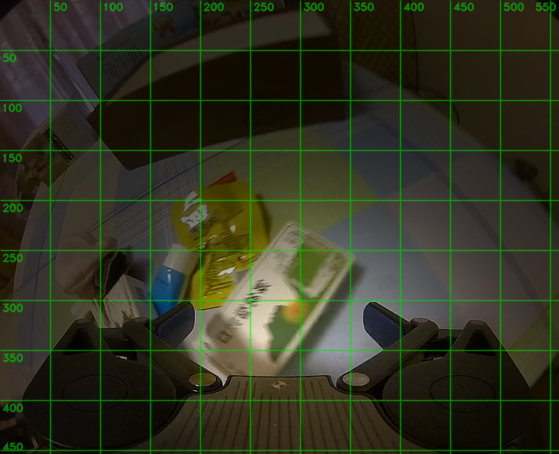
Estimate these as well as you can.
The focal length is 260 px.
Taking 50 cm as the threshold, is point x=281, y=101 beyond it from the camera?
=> no
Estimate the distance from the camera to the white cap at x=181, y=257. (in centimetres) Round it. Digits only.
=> 21
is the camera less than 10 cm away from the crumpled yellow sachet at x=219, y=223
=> no
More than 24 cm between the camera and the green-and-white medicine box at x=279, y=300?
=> no
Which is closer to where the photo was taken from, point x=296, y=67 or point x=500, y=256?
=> point x=500, y=256
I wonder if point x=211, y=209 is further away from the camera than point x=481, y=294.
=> yes
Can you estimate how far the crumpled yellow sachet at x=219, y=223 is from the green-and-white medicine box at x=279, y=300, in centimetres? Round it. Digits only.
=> 9
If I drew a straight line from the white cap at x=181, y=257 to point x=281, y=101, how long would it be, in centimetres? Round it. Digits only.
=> 20
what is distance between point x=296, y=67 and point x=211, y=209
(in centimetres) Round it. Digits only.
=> 17
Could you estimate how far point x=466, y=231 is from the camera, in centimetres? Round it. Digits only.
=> 18
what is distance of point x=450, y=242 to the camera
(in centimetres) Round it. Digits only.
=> 18
